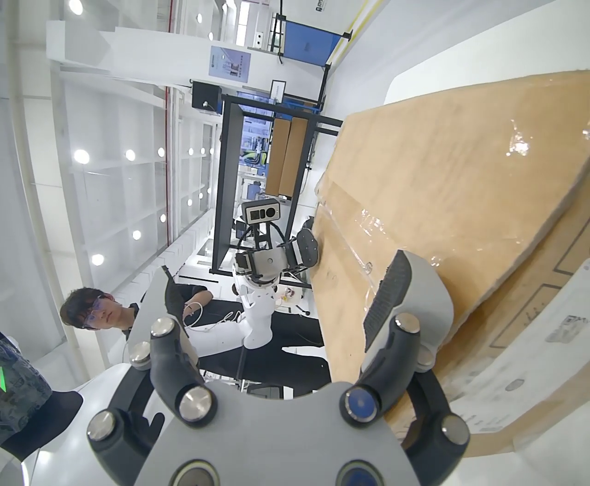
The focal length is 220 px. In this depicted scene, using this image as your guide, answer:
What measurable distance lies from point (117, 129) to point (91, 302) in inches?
184.75

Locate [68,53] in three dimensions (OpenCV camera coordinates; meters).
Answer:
(-3.282, -2.743, 2.829)

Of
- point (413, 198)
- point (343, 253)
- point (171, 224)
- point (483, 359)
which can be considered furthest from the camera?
point (171, 224)

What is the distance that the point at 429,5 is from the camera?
1323 millimetres

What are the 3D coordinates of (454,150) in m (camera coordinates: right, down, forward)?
(0.083, -0.046, 0.110)

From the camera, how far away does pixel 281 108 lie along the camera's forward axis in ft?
2.64

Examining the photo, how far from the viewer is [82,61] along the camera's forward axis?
305.5 cm

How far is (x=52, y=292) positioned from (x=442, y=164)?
5.06 metres

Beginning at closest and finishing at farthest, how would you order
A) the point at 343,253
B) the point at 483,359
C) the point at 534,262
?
the point at 534,262 → the point at 483,359 → the point at 343,253

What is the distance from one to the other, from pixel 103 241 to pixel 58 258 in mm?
801

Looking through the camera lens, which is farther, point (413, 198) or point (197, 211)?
point (197, 211)

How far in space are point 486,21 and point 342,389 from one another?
5.306ft

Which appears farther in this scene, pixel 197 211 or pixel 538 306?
pixel 197 211

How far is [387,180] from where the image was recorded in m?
0.17

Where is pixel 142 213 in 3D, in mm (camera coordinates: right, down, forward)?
(-3487, -603, 5070)

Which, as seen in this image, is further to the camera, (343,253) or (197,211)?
(197,211)

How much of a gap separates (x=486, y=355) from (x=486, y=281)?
0.04 meters

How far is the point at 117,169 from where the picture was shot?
4.21 metres

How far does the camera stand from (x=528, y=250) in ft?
0.23

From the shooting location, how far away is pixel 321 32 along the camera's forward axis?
9.774 ft

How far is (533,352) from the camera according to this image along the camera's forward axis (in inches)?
3.70

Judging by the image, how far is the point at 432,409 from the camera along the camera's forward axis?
0.07 metres

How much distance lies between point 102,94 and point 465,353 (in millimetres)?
5585
